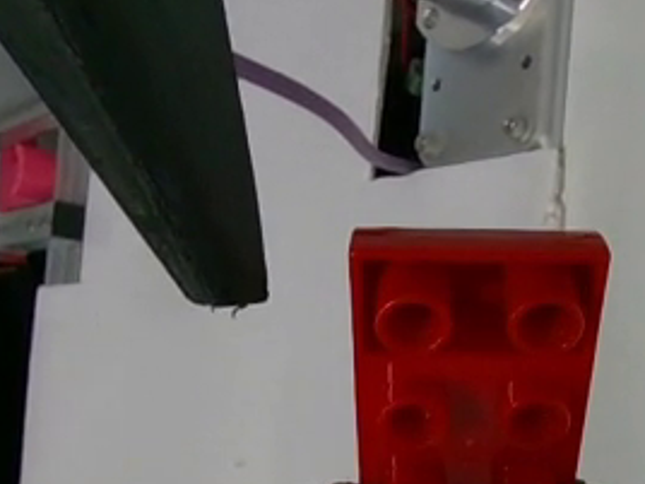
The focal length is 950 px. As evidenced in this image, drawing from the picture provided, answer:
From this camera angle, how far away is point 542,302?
4.46 inches

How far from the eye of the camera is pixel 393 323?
11.9 centimetres

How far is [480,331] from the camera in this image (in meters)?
0.12

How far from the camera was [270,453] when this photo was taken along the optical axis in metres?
0.55

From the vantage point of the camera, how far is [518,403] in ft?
0.40

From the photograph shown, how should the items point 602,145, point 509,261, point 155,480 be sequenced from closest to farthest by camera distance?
point 509,261, point 602,145, point 155,480

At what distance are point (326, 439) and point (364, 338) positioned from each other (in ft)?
1.32

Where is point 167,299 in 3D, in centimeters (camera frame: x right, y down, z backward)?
(-10.6, 4.2, -68.8)

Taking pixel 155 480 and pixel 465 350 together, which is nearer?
pixel 465 350

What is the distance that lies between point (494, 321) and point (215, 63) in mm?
46

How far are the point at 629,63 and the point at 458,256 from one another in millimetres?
307

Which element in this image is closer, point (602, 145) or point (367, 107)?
point (602, 145)

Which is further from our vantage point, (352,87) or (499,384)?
(352,87)

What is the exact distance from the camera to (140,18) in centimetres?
10.3

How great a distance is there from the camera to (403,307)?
4.61 inches

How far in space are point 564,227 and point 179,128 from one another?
0.32m

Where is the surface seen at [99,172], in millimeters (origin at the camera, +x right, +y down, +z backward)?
(-23, -7, -106)

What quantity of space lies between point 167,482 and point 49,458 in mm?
210

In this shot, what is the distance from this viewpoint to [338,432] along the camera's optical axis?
1.657 ft

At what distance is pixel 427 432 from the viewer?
0.13 m

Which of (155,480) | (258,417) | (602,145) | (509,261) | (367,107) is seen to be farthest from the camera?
(155,480)

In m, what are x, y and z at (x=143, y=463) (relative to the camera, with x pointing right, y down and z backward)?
(-0.126, 0.158, -0.686)
